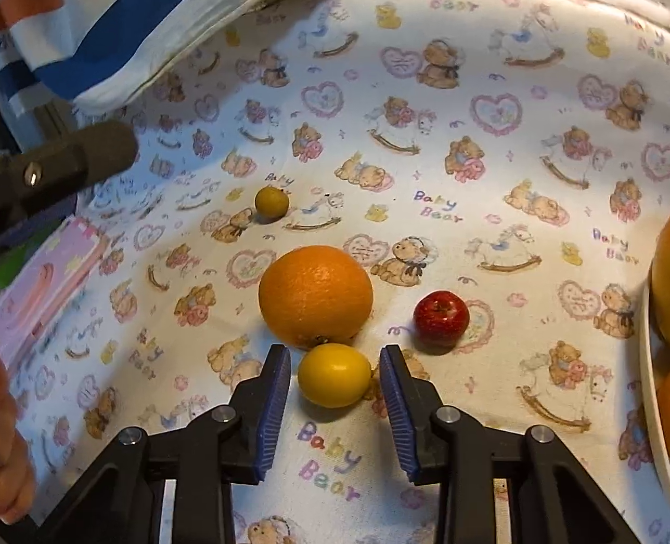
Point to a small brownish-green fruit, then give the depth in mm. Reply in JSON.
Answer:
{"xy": [271, 202], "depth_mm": 218}

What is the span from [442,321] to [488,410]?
0.046 m

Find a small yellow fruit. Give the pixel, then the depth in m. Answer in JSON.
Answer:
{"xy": [335, 374], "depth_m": 0.121}

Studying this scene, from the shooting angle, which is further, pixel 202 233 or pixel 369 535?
pixel 202 233

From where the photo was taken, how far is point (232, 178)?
11.27 inches

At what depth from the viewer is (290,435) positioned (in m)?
0.129

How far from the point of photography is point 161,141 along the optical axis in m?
0.322

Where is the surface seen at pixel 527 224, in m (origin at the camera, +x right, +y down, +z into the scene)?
(0.125, -0.031, 0.179)

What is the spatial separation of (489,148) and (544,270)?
0.315 ft

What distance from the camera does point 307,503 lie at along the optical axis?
0.107 m

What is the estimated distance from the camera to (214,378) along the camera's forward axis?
155 millimetres

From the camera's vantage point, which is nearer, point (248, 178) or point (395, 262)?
point (395, 262)

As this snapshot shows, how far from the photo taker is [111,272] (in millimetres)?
236

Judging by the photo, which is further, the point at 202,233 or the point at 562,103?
the point at 202,233

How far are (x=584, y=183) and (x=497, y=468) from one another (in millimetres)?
208

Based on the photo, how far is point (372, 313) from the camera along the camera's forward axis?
163 mm

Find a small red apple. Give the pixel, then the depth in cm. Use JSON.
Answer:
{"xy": [440, 319], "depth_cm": 13.4}

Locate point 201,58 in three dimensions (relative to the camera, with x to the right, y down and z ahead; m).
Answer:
(-0.124, -0.198, 0.229)

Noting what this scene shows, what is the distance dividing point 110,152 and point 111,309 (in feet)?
0.608

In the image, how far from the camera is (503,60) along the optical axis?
0.467 ft
